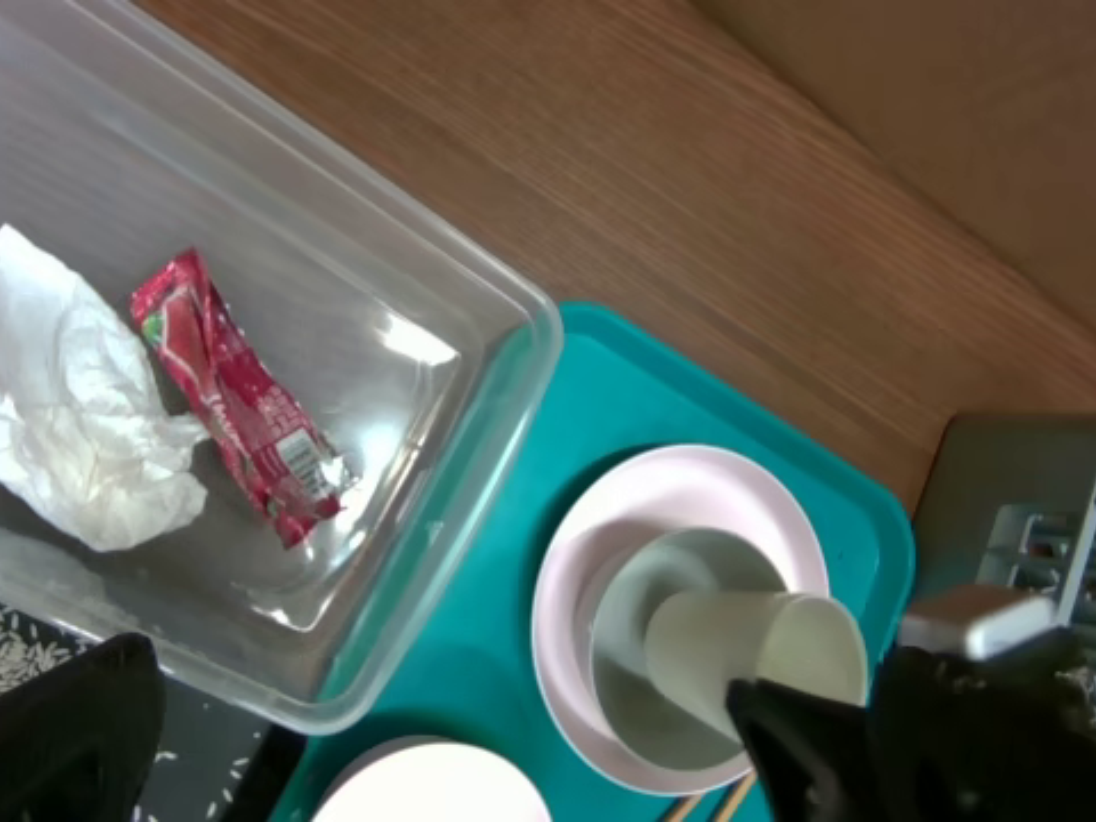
the cup seen at x=738, y=635–the white napkin seen at x=33, y=403 distance	30.6 cm
the white napkin distance to camera	28.6 cm
max dimension of the red wrapper	12.9 cm
the red wrapper width estimate	3.6 cm
